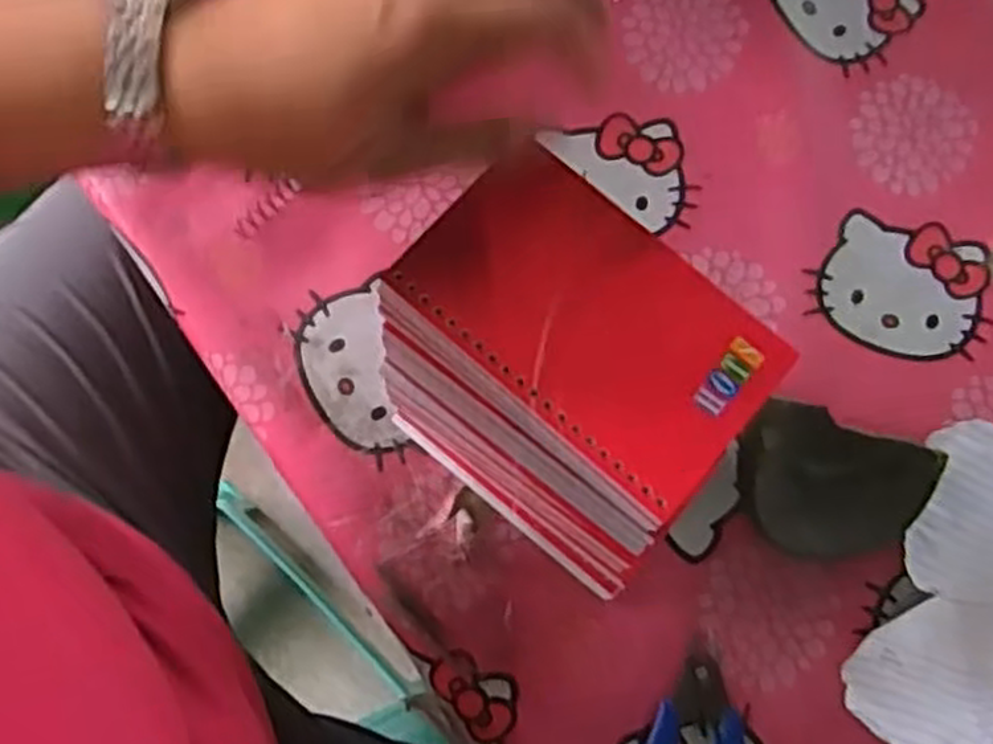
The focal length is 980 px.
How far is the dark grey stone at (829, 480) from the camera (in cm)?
45.3
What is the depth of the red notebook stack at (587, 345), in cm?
40.1
